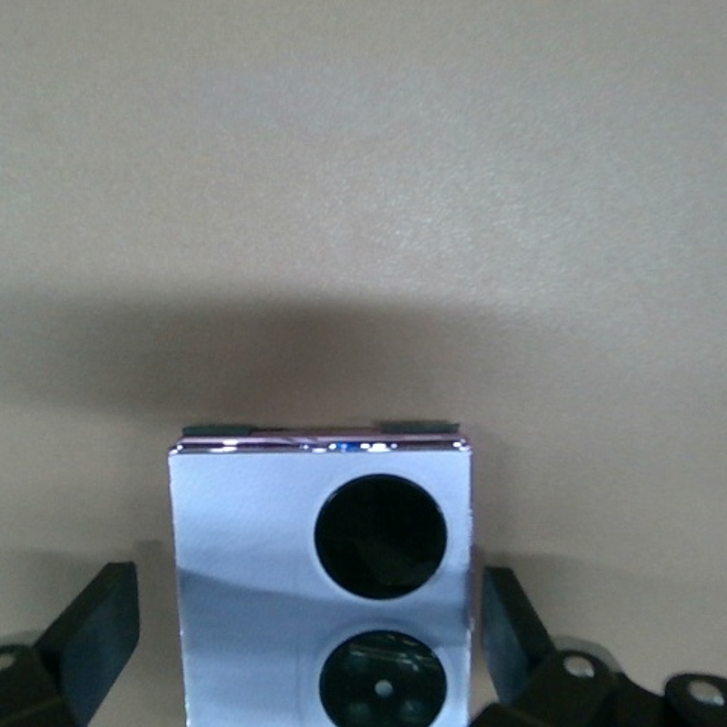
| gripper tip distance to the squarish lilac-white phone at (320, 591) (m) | 0.02 |
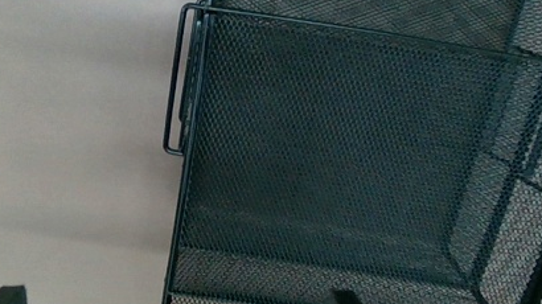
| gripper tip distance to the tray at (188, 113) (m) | 0.15 |
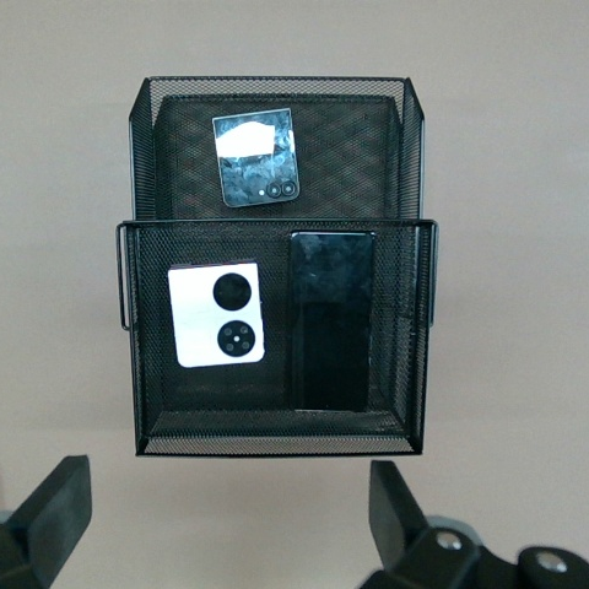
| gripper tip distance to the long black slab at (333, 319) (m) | 0.25 |
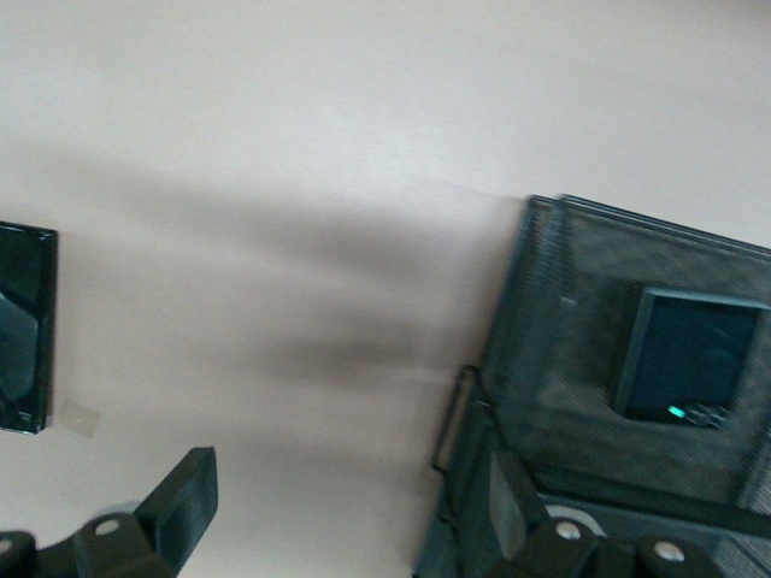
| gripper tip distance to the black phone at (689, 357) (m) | 0.22 |
